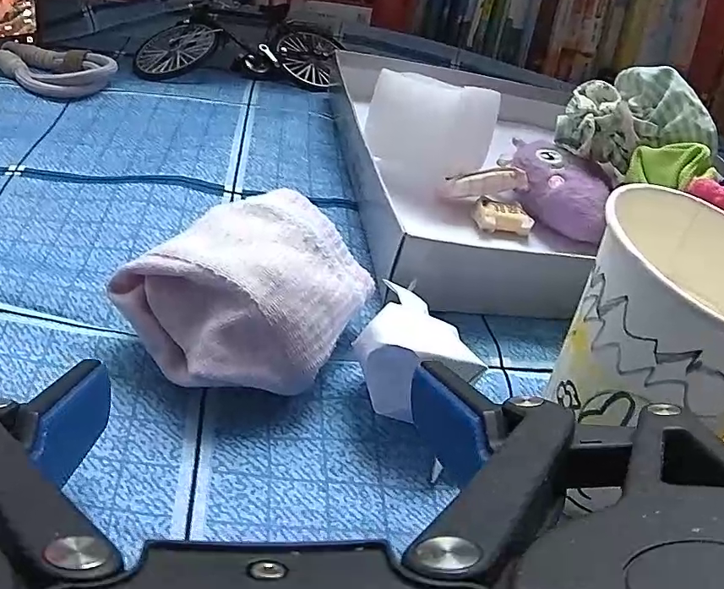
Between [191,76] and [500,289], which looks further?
[191,76]

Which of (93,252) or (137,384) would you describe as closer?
(137,384)

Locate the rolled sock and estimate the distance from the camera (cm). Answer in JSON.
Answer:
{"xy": [240, 290], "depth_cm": 18.1}

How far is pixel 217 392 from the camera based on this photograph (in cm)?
20.0

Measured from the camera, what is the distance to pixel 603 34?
59.2cm

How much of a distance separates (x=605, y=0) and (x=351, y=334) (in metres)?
0.523

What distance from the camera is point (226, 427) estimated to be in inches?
7.46

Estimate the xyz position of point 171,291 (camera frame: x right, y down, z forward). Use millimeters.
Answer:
(-58, -1, 186)

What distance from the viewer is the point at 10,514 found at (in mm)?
63

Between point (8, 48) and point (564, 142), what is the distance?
38.6 cm

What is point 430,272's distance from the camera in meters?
0.245

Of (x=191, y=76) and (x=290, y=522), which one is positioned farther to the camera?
(x=191, y=76)

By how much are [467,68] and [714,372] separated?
452mm

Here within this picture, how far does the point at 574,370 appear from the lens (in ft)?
0.593

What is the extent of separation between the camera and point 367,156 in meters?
0.289

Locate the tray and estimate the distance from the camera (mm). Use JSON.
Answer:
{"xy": [488, 269], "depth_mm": 247}

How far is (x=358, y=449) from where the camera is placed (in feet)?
0.644

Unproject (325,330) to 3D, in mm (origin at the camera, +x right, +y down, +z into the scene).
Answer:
(-11, 11, 200)

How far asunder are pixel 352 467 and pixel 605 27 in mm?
576
